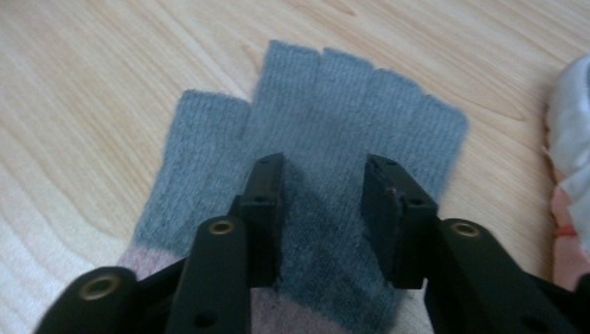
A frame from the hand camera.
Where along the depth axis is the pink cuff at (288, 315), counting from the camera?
81 mm
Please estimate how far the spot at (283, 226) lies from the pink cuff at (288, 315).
24 mm
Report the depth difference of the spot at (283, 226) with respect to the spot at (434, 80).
-54 mm
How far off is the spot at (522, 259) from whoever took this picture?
111 mm
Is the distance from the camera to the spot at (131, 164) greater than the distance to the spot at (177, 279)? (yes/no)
Yes
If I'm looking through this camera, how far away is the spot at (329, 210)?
93 mm
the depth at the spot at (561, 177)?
115 mm
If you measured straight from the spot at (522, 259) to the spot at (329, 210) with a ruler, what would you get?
78 mm
